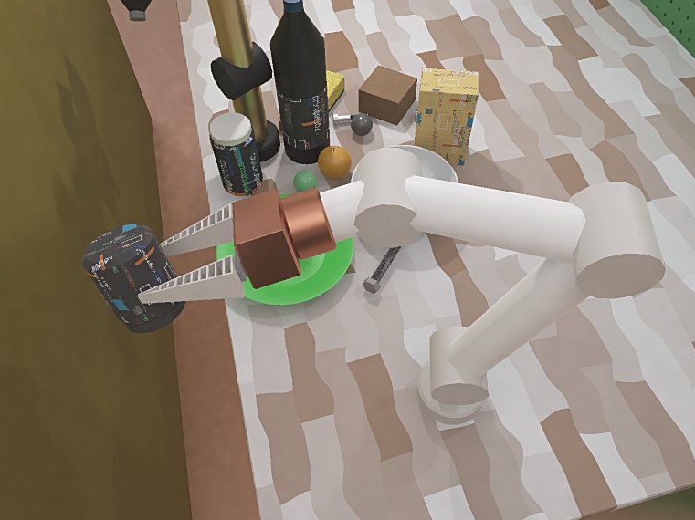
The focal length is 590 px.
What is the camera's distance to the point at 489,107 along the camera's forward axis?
1204 mm

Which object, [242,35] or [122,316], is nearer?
[122,316]

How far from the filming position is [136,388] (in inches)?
50.57

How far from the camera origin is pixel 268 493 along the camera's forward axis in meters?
0.782

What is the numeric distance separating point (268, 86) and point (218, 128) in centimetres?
31.5

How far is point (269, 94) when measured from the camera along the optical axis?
1.237m

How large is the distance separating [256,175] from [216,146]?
9.6 cm

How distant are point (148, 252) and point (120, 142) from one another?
3.980 ft

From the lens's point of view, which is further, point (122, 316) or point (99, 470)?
point (99, 470)

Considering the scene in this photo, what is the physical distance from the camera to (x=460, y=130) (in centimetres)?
104.2

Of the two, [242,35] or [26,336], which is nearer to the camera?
[26,336]

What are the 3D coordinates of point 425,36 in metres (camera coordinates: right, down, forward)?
(0.176, -0.508, 1.343)

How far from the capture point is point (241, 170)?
3.339ft

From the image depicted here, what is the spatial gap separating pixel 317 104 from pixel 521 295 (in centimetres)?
55.1

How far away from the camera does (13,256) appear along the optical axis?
81.3 centimetres

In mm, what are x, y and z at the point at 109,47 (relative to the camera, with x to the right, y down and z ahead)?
(-735, -655, 1840)

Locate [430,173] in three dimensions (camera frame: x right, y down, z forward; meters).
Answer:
(0.150, -0.156, 1.068)

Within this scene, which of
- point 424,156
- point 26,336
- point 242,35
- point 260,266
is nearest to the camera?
point 260,266

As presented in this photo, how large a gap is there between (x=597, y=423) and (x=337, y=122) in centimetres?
71.1

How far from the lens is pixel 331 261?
38.65 inches

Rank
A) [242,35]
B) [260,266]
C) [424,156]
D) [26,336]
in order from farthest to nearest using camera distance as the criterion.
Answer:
[424,156] → [242,35] → [26,336] → [260,266]

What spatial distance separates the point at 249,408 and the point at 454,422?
290 mm

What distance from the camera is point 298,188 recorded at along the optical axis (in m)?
1.055
